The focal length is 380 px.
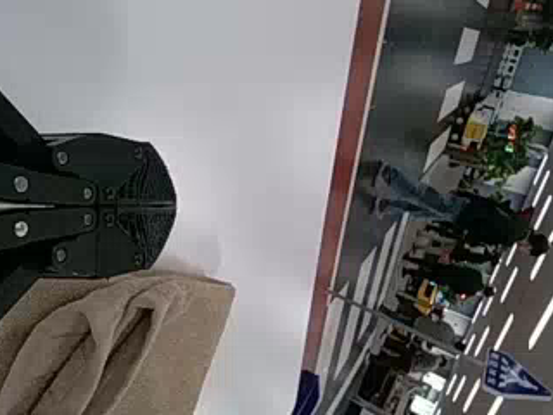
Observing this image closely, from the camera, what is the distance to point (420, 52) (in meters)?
3.98

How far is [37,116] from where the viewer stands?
21.1 centimetres

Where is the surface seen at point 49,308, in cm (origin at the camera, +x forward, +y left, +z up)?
(24.9, 14.5, -6.5)

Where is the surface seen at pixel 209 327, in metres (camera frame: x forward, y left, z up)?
(0.356, 0.062, -0.113)

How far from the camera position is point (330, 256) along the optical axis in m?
3.50

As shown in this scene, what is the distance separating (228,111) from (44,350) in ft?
0.75

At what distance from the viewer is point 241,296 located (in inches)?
18.95

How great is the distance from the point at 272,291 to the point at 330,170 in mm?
210

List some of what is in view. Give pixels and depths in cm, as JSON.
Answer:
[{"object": "towel", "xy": [206, 315], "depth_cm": 35.0}]

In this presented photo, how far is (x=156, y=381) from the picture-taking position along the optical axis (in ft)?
1.10

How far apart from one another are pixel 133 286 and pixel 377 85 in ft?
10.80

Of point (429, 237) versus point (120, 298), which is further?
point (429, 237)

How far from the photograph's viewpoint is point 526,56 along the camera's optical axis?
389.29 inches

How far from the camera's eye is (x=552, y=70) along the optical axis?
962.8 centimetres

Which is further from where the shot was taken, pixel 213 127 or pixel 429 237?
pixel 429 237

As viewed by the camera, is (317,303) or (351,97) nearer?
(351,97)

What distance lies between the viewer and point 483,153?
8.10m

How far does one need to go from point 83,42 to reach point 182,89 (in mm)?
81
